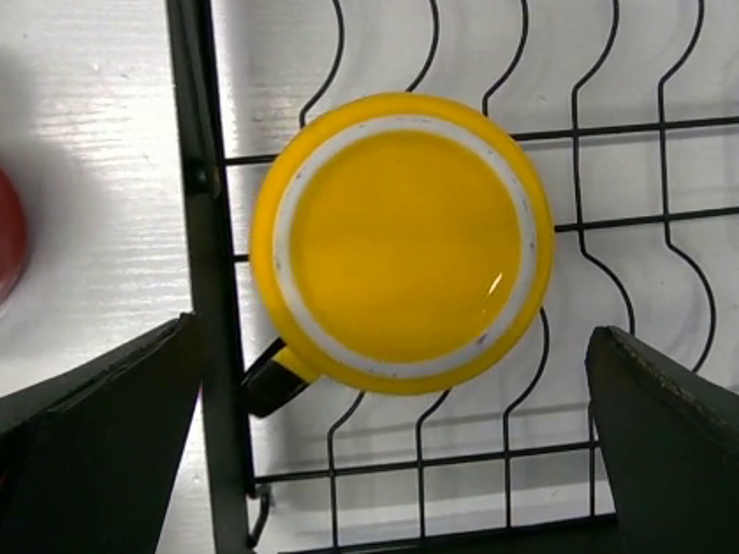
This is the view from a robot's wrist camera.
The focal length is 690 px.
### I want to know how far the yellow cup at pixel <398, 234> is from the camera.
approx. 7.3 inches

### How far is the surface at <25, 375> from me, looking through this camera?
approx. 11.9 inches

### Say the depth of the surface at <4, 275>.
approx. 10.9 inches

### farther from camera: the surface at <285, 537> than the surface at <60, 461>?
yes

